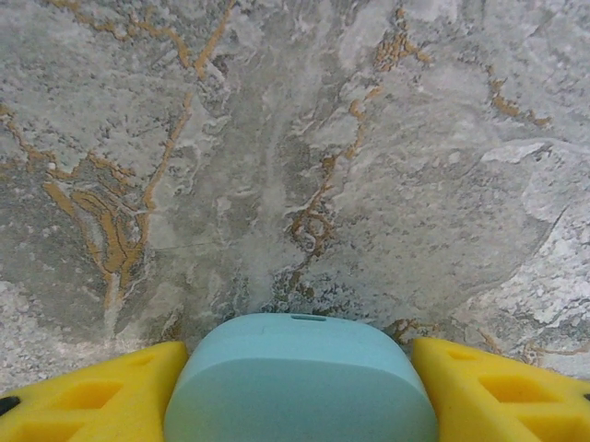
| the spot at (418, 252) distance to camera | 92 millimetres |
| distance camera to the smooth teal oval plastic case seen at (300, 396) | 71 millimetres |
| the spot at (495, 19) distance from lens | 79 millimetres |
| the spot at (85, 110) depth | 83 millimetres |
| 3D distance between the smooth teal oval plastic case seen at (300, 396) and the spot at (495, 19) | 91 millimetres |
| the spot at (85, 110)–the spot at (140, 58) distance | 18 millimetres |
